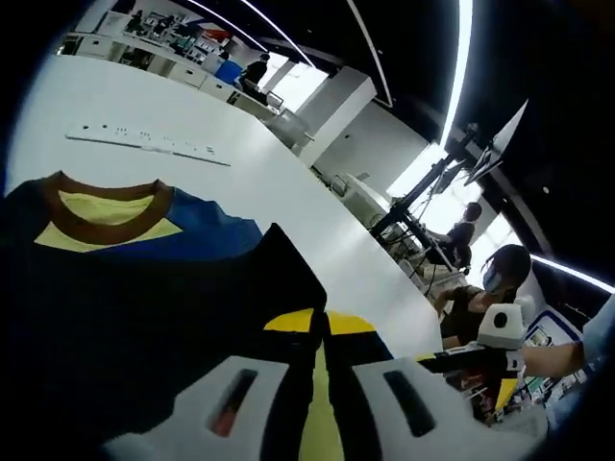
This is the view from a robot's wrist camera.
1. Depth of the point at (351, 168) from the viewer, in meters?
About 4.76 m from the camera.
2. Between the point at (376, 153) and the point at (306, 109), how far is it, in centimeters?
The distance is about 196 cm.
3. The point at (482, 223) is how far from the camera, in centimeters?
It's about 363 cm away.
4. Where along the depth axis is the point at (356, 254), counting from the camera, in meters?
About 0.42 m.
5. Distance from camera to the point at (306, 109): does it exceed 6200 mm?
nope
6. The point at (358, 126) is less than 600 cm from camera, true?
yep
